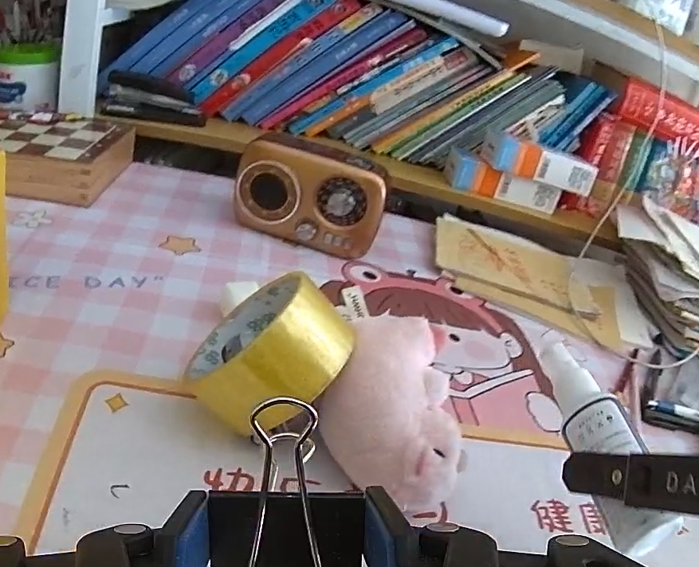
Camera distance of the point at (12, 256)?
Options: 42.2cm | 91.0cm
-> 42.2cm
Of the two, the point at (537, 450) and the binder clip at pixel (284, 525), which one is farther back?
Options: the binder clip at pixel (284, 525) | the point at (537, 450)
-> the point at (537, 450)
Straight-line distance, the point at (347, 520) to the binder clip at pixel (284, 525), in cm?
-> 1.5cm.
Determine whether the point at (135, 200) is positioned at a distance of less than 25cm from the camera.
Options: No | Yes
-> No
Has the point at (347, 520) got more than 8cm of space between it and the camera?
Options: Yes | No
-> Yes
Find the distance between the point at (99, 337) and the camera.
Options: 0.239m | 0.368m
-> 0.368m
